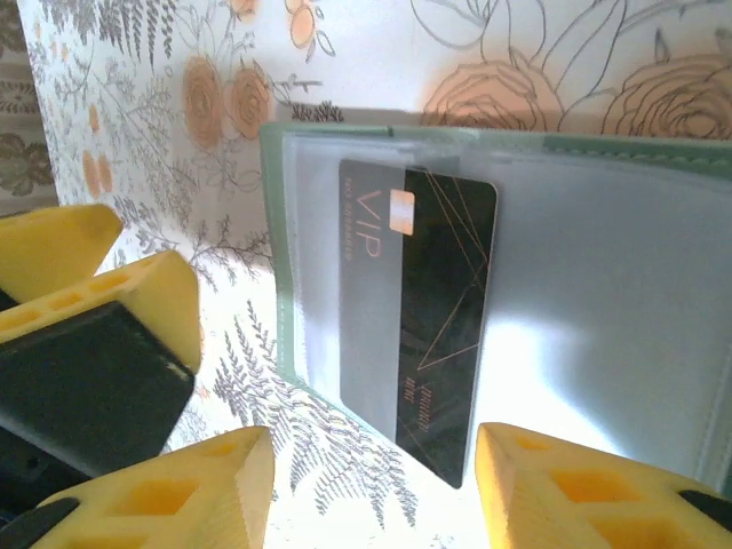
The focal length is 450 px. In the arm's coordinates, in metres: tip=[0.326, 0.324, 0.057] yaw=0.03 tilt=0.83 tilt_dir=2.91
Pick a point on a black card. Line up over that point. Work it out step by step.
Black card: pixel (440, 308)
Going straight down, the gripper lands at: (464, 390)
Offset right in the picture ≈ -0.007 m
Offset up in the picture ≈ 0.021 m
Picture right, in the arm's axes = (cos(yaw), sin(yaw)) = (cos(0.03), sin(0.03)) = (1.000, 0.030)
Picture up, in the arm's axes = (-sin(yaw), cos(yaw)) = (-0.030, 1.000)
Move = offset right · picture right + offset up · picture up = -0.007 · (1.000, 0.030) + 0.021 · (-0.030, 1.000) = (-0.008, 0.021) m
Target = tip + move = (0.326, 0.324) + (-0.008, 0.021) = (0.318, 0.345) m
Length of the move = √((-0.008)² + 0.021²) = 0.022 m
Already lined up (within 0.02 m)? 0.022 ≥ 0.02, so no
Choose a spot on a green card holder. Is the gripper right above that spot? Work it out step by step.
Green card holder: pixel (641, 287)
Going straight down, the gripper lands at: (464, 390)
Offset right in the picture ≈ 0.037 m
Offset up in the picture ≈ 0.034 m
Picture right, in the arm's axes = (cos(yaw), sin(yaw)) = (cos(0.03), sin(0.03)) = (1.000, 0.030)
Picture up, in the arm's axes = (-sin(yaw), cos(yaw)) = (-0.030, 1.000)
Move = offset right · picture right + offset up · picture up = 0.037 · (1.000, 0.030) + 0.034 · (-0.030, 1.000) = (0.036, 0.035) m
Target = tip + move = (0.326, 0.324) + (0.036, 0.035) = (0.362, 0.359) m
Length of the move = √(0.036² + 0.035²) = 0.050 m
Lined up (within 0.02 m)? 0.050 ≥ 0.02, so no
